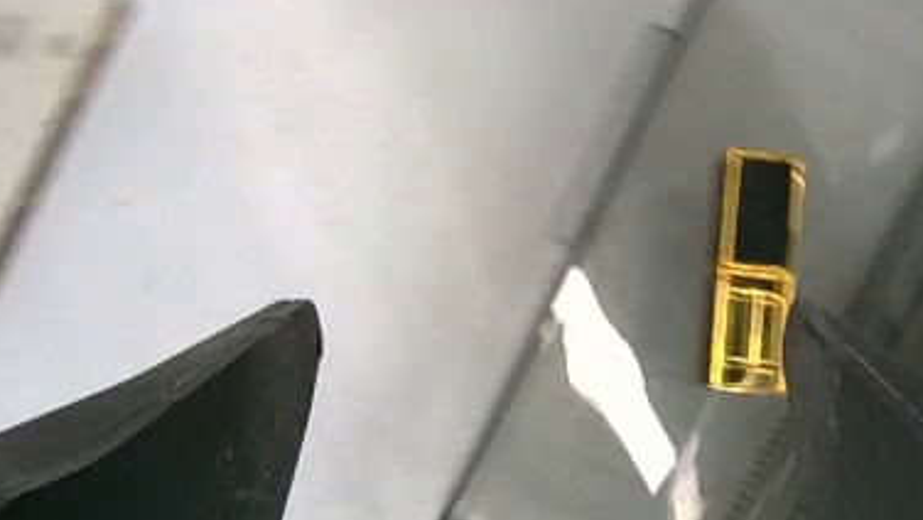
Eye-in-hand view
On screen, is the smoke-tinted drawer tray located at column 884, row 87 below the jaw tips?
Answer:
no
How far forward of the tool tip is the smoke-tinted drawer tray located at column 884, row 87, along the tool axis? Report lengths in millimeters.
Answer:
208 millimeters
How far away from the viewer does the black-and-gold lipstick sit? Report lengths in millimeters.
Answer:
292 millimeters
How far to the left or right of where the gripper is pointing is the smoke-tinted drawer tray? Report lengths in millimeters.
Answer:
right by 125 millimeters
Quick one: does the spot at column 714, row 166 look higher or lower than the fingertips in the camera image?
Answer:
higher
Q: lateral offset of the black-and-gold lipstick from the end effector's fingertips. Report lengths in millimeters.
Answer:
right by 56 millimeters
